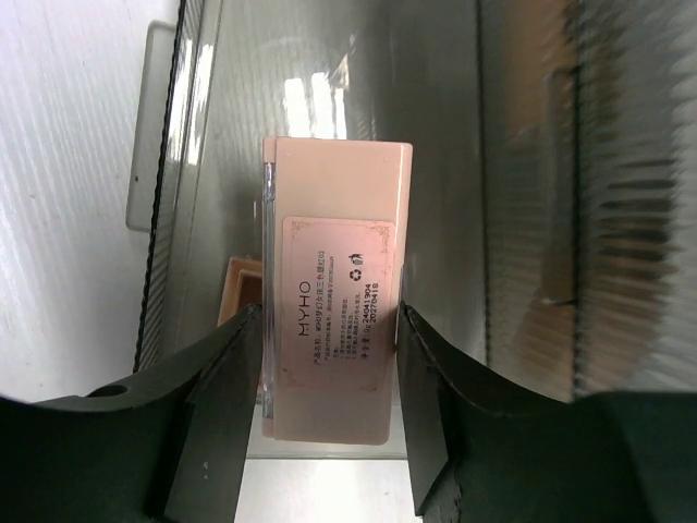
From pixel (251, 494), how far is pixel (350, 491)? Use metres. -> 0.055 m
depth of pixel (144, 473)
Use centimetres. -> 6.0 cm
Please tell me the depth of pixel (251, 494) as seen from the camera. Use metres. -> 0.224 m
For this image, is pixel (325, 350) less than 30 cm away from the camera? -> yes
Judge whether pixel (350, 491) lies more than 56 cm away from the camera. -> no
